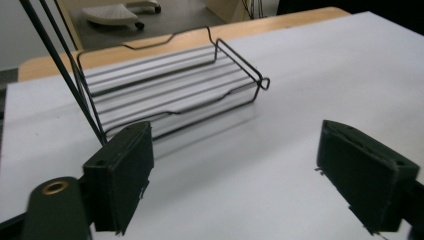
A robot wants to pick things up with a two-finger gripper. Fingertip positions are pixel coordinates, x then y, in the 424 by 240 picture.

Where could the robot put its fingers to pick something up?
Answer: [[222, 77], [249, 61]]

